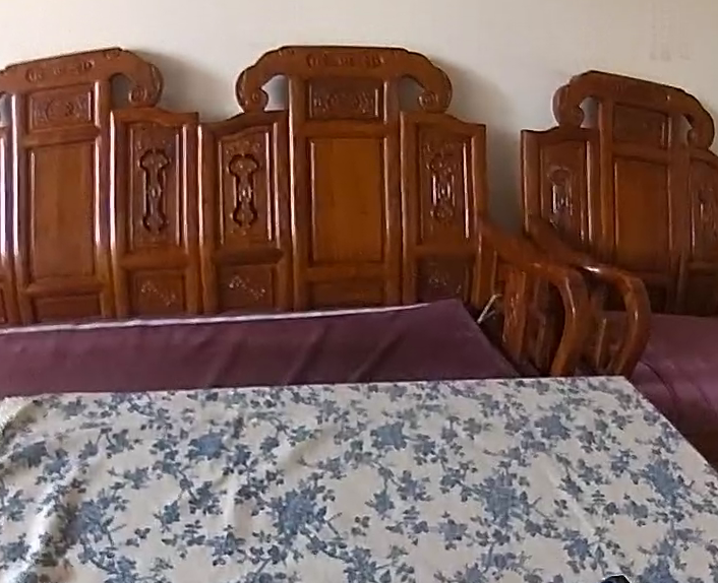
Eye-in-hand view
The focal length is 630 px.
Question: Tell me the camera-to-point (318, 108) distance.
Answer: Roughly 4.9 feet.

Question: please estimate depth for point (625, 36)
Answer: Roughly 5.1 feet.

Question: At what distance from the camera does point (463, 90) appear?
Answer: Roughly 5.1 feet.

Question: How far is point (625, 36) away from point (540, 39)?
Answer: Roughly 0.9 feet.

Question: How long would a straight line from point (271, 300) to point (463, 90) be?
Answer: Roughly 2.4 feet.

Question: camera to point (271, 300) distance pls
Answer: Roughly 5.0 feet.

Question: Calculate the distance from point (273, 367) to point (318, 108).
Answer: Roughly 2.2 feet.

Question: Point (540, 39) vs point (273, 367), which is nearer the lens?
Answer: Point (273, 367).

